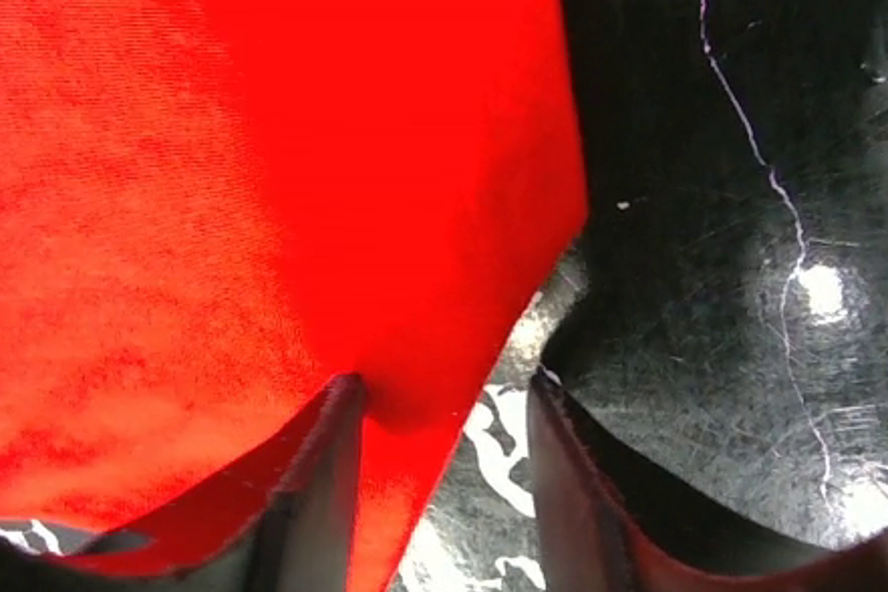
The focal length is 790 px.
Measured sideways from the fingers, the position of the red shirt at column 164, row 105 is 5.1 centimeters to the left.
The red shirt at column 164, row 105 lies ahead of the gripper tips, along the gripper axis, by 3.8 centimeters.
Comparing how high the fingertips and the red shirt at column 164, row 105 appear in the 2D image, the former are lower.
